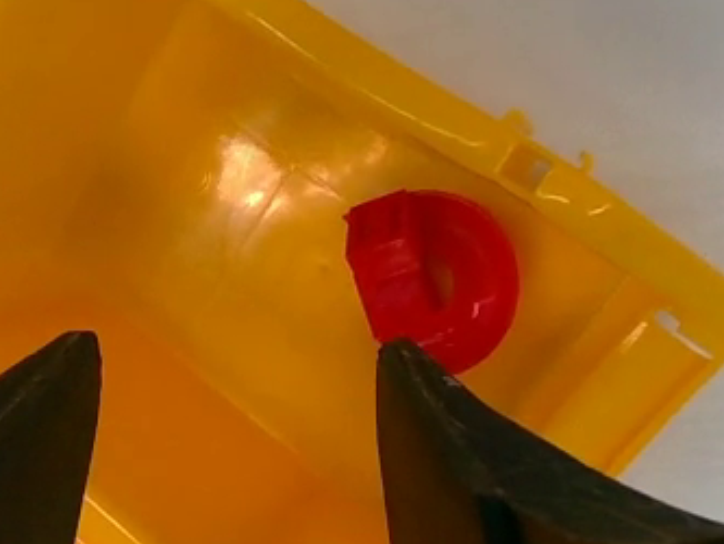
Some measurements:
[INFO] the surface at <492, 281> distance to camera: 0.209 m.
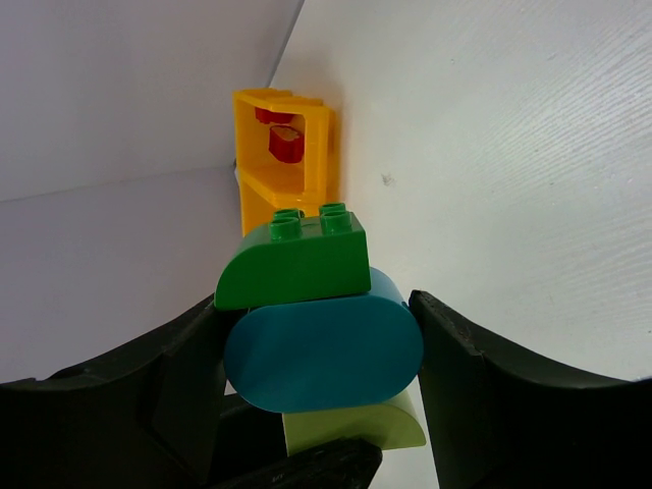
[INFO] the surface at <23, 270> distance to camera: 0.730 m.
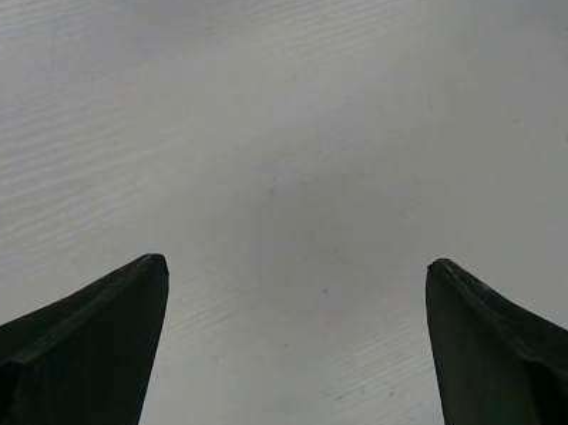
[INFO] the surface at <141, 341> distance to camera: 0.132 m.
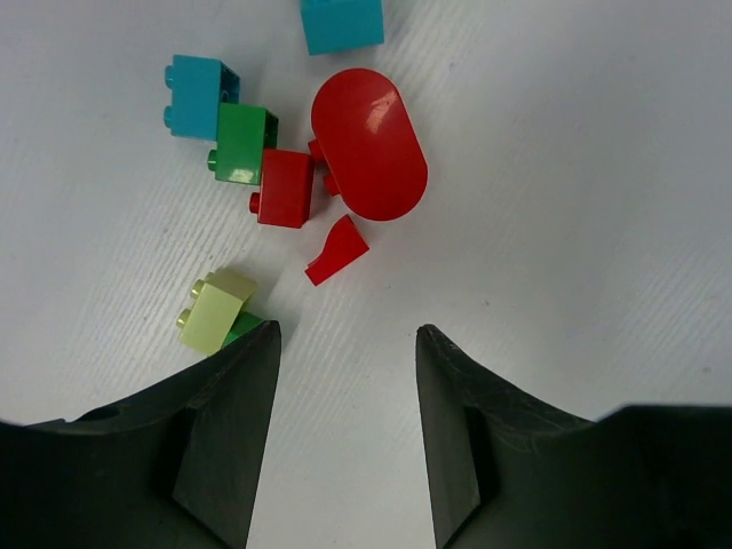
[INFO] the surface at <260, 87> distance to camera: 0.207 m.
